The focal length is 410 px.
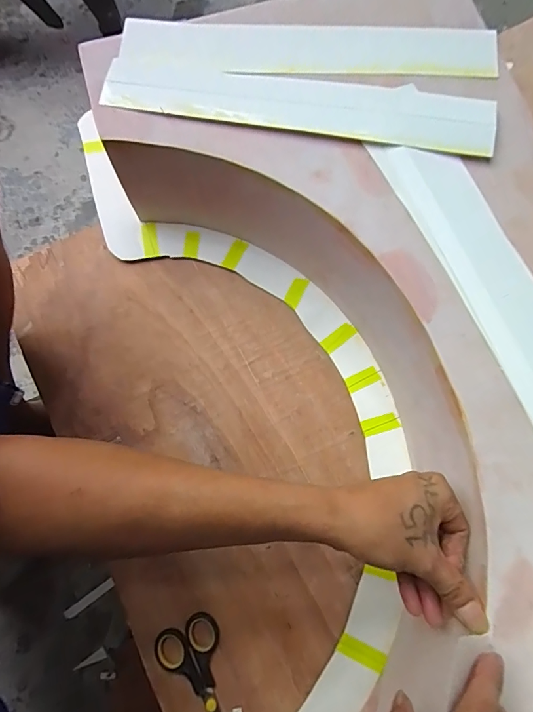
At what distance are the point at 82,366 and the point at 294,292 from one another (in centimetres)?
26.2

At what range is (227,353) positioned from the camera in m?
0.470

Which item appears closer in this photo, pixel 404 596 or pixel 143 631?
pixel 404 596

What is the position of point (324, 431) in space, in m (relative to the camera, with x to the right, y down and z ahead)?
(0.064, 0.083, 0.447)

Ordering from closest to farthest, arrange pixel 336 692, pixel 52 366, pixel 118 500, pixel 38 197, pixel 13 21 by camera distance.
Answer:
pixel 118 500, pixel 336 692, pixel 52 366, pixel 38 197, pixel 13 21

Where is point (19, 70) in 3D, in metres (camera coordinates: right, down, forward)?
(-0.543, -0.629, 0.893)

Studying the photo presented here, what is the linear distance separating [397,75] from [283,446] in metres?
0.377

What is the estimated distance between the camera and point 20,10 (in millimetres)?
912

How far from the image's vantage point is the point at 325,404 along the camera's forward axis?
0.455 m

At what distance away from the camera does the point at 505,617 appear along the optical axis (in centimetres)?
28.5

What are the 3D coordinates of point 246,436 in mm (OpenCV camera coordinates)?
(-22, 89, 447)

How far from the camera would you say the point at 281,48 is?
0.377 metres

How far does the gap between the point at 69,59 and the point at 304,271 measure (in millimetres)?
815

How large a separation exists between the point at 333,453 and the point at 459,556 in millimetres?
158

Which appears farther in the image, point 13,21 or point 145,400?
point 13,21

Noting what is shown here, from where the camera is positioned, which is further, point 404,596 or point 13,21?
point 13,21

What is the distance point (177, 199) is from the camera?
459mm

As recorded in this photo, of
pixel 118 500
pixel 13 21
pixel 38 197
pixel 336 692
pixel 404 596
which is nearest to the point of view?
pixel 118 500

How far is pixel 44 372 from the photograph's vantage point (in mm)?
475

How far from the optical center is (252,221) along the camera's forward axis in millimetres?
456

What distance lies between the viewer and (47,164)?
2.692 feet

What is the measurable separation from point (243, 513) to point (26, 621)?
58.9 centimetres

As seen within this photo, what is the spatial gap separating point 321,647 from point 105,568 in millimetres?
394
